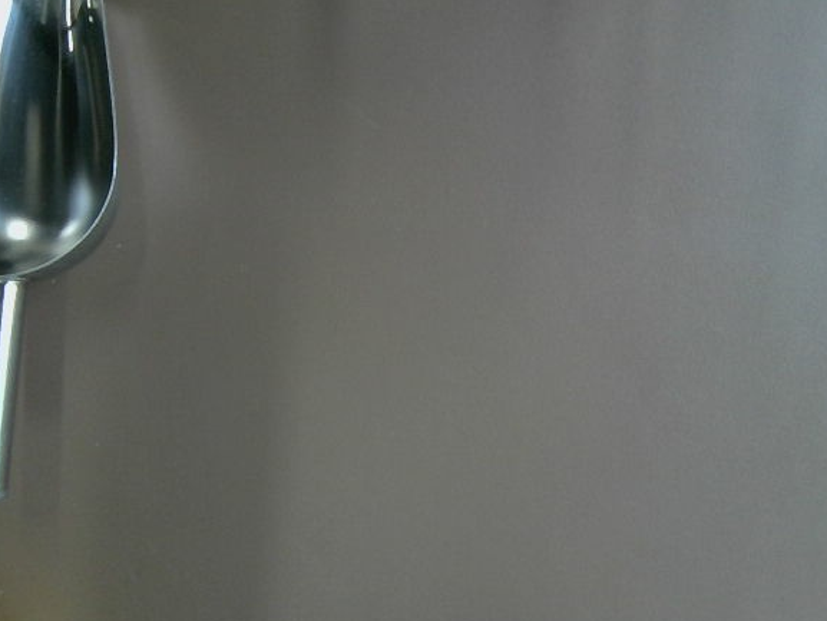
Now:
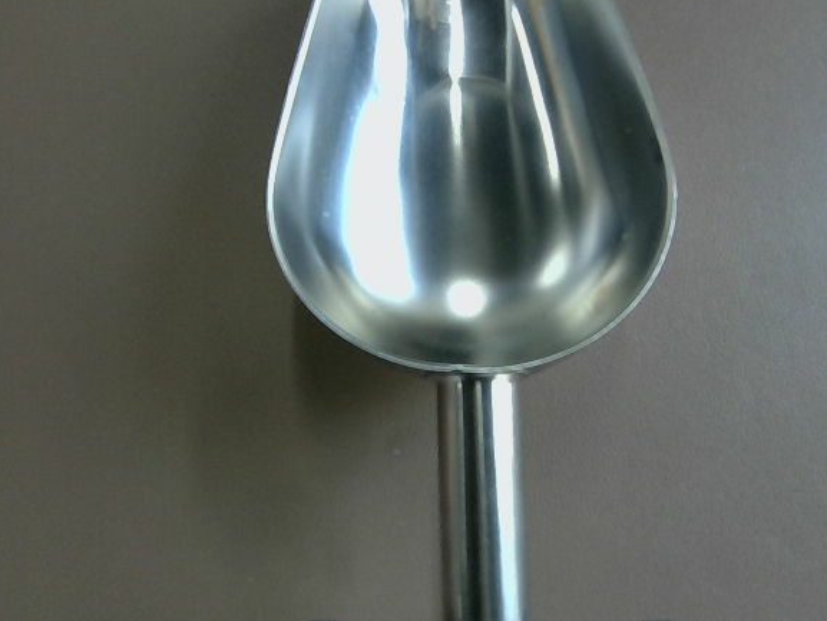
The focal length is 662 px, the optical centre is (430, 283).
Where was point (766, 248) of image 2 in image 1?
[231, 211]
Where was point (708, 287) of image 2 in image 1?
[194, 232]
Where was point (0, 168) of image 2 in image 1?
out of view
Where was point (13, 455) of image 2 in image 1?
out of view
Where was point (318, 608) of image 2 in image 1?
out of view
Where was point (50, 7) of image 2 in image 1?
out of view
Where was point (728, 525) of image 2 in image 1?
[190, 366]
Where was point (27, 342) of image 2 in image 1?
out of view
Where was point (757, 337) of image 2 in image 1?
[219, 263]
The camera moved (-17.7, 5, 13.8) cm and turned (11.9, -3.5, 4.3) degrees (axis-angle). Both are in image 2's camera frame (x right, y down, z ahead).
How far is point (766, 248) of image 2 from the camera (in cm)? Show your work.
Match in image 1: (231, 211)
Lens distortion: small
With the camera's turn undone = (231, 211) rotated by (-11.9, 3.5, -4.3) degrees = (275, 362)
Shift in x = 275 - 766 = -491 px
Pixels from centre = 275 - 430 = -155 px
Depth = (focal length × move right - pixels from centre × move ahead) / shift = (662 × (-17.7) - (-155) × 13.8) / (-491) = (-11717.4 - (-2139)) / (-491) = -9578.4 / (-491) = 19.5 cm
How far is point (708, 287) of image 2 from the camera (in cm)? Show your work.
Match in image 1: (194, 232)
Lens distortion: small
With the camera's turn undone = (194, 232) rotated by (-11.9, 3.5, -4.3) degrees = (239, 386)
Shift in x = 239 - 708 = -469 px
Pixels from centre = 239 - 430 = -191 px
Depth = (focal length × move right - pixels from centre × move ahead) / shift = (662 × (-17.7) - (-191) × 13.8) / (-469) = (-11717.4 - (-2635.8)) / (-469) = -9081.6 / (-469) = 19.4 cm
